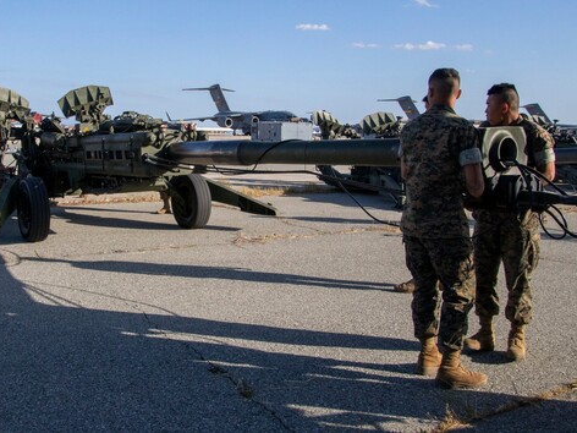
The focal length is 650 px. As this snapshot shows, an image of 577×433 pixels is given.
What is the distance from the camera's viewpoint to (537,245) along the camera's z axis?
4220 mm

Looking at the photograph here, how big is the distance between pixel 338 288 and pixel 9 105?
302 inches

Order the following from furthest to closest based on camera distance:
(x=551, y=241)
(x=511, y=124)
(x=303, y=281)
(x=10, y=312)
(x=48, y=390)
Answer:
(x=551, y=241)
(x=303, y=281)
(x=10, y=312)
(x=511, y=124)
(x=48, y=390)

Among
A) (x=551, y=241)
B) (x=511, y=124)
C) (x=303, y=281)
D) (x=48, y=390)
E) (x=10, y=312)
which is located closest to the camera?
(x=48, y=390)

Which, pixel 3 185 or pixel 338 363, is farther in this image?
pixel 3 185

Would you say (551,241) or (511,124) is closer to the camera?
(511,124)

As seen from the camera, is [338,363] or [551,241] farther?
[551,241]

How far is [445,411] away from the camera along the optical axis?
11.2ft

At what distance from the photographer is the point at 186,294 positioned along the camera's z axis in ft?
18.9

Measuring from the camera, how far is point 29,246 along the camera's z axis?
7.94m

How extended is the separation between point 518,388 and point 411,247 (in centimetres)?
100

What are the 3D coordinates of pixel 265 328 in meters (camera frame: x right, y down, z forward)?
(-0.17, 0.82, 4.80)

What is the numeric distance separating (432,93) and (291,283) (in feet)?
9.79

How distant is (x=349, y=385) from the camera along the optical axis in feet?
12.3

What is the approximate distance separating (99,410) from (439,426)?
173cm

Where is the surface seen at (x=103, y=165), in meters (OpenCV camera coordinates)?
(-2.65, -0.73, 9.29)

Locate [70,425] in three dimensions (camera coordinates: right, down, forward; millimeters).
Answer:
(-1074, 1026, 3195)

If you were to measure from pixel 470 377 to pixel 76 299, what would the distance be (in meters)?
3.37

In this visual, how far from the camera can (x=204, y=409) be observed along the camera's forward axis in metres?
3.41

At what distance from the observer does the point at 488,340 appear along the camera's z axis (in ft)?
14.2

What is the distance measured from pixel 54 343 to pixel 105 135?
5424 millimetres

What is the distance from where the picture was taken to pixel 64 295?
564 centimetres

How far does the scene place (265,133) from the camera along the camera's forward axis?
99.9ft
